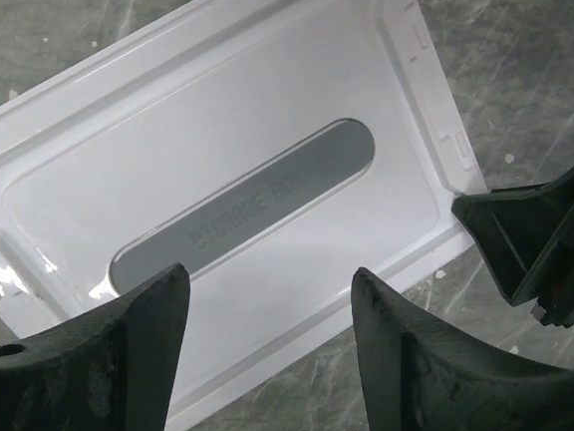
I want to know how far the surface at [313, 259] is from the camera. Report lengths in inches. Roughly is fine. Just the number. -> 11
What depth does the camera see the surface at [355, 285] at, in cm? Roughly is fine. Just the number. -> 14
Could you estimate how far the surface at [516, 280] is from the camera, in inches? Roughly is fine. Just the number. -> 9
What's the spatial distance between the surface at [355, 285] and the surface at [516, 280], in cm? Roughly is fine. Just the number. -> 14
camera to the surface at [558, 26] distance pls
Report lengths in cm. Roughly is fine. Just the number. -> 29
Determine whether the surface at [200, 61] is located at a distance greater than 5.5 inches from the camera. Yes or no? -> Yes.
